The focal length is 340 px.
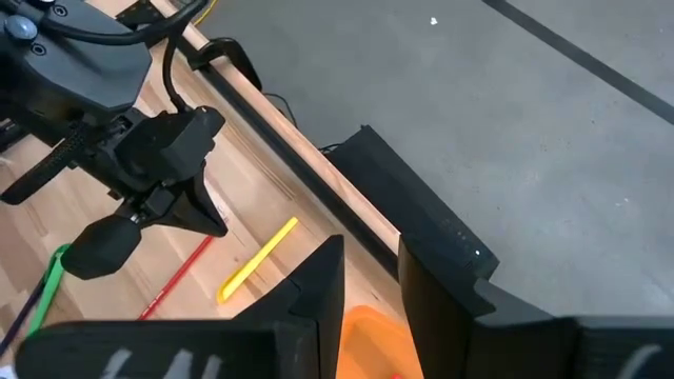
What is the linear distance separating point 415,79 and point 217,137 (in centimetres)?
122.9

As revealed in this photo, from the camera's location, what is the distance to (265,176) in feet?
1.55

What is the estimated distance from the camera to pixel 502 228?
128.5 cm

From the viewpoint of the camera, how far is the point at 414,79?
1.54m

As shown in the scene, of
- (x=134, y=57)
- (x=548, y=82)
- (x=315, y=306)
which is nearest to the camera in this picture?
(x=315, y=306)

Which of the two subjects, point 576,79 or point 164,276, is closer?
point 164,276

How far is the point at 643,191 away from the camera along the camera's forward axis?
1.29 m

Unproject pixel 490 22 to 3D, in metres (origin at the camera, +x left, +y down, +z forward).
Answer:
(-0.703, -0.797, 1.613)

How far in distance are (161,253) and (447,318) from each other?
464mm

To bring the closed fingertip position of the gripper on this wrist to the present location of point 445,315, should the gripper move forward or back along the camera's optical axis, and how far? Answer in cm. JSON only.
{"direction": "back", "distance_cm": 4.0}

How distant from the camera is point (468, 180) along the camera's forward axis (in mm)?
1358

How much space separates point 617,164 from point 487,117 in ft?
1.73

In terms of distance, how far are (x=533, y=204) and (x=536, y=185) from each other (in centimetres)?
8.2

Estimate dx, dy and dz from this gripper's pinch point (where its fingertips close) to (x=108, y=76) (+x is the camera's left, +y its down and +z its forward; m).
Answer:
(0.180, -0.101, 0.135)

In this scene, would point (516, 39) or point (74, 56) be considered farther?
point (516, 39)

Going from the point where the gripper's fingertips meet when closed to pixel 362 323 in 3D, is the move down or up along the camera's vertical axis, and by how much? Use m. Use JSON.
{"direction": "down", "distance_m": 0.138}

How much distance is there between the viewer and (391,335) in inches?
15.35

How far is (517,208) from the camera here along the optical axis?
130.7 centimetres

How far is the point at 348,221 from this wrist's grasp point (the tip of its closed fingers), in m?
0.32

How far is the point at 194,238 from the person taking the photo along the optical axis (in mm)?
451

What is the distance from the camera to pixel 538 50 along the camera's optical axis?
1542 mm

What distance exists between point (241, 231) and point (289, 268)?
83 millimetres

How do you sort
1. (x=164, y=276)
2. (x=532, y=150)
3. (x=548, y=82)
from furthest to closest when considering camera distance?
(x=548, y=82)
(x=532, y=150)
(x=164, y=276)

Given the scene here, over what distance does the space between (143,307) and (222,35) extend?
1.62m

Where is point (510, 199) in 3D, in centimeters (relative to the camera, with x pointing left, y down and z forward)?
(-65.1, 3.8, 132.0)

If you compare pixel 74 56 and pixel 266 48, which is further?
pixel 266 48

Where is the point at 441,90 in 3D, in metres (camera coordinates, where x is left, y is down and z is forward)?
(-0.439, -0.442, 1.507)
